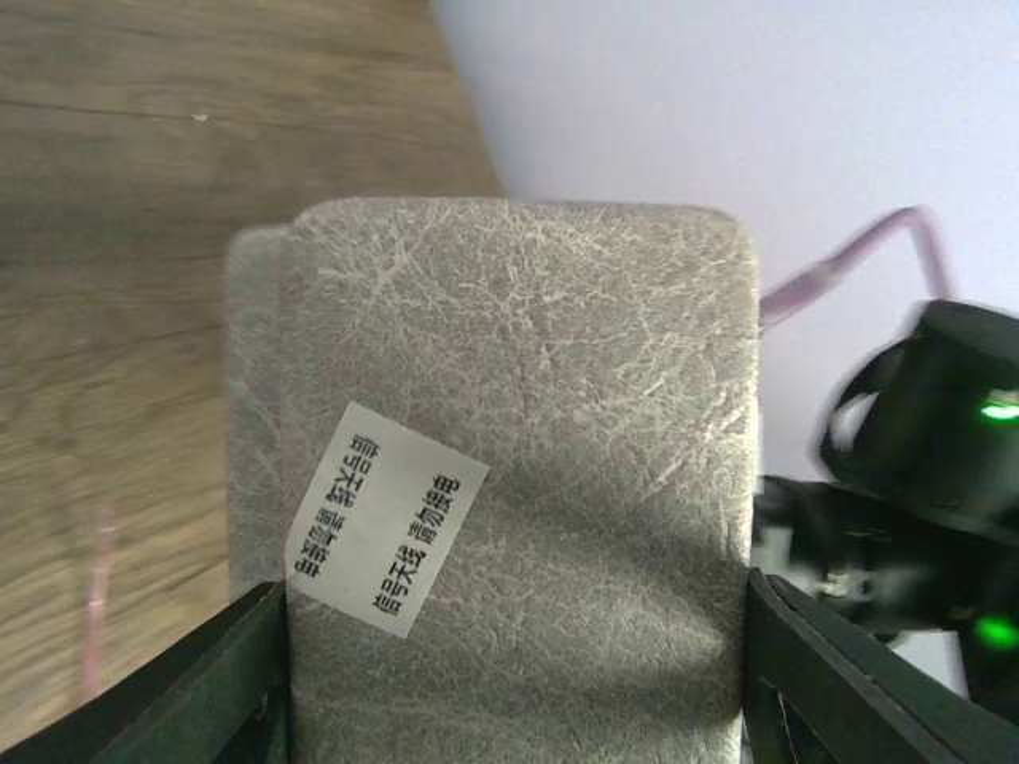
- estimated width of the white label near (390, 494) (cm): 2.0
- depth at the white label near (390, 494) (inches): 3.2
